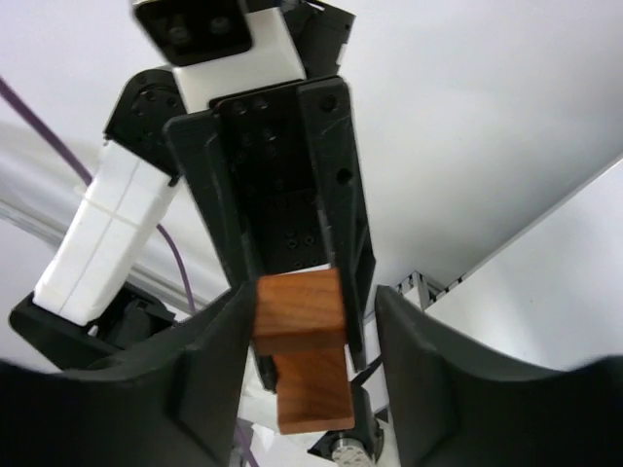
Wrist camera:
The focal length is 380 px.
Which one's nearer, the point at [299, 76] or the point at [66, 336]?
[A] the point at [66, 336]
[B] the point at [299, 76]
[B] the point at [299, 76]

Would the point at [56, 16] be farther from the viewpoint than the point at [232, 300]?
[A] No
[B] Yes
[B] Yes

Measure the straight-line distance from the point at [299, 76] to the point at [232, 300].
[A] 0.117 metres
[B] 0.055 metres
[A] 0.117 metres

